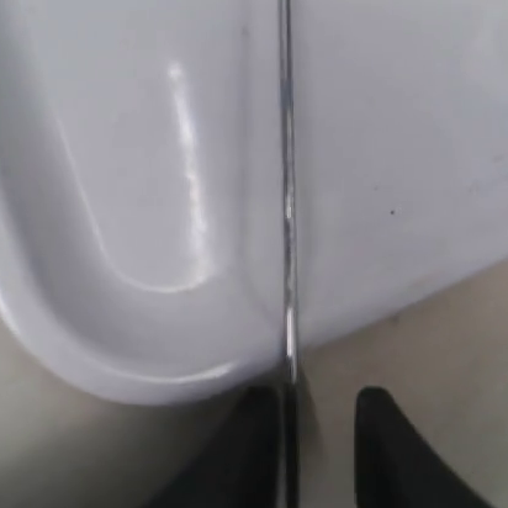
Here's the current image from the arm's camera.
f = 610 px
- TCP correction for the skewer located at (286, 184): Left by 1 centimetre, up by 4 centimetres.
